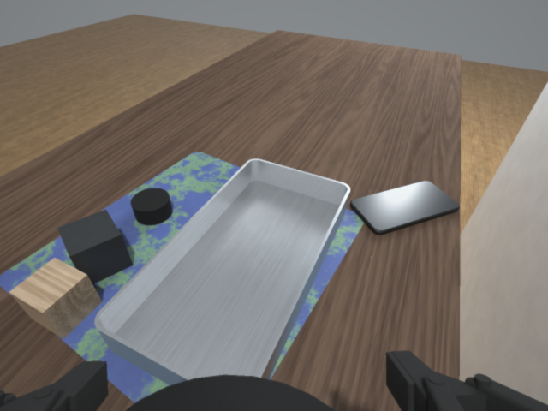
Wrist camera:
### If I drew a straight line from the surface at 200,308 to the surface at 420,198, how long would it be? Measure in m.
0.350 m

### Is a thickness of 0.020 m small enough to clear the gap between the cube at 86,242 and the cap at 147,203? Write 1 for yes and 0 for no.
1

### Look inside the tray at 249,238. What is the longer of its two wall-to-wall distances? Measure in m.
0.298 m

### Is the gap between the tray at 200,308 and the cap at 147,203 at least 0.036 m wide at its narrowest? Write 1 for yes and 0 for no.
1

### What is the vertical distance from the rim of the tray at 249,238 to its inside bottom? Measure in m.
0.038 m

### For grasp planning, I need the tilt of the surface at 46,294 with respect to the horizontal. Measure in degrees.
0 deg

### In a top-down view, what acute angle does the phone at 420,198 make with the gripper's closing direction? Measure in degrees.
21 deg

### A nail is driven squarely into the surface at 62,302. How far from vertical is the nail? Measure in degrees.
89 deg

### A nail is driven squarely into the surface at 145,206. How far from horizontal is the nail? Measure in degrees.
89 deg

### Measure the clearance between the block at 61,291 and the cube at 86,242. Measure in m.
0.005 m

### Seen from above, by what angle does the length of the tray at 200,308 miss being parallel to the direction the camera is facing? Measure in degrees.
24 deg

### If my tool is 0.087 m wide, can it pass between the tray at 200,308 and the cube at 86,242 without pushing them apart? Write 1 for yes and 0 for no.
0

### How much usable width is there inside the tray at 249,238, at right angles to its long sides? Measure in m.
0.150 m

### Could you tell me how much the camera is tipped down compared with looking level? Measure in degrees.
41 deg

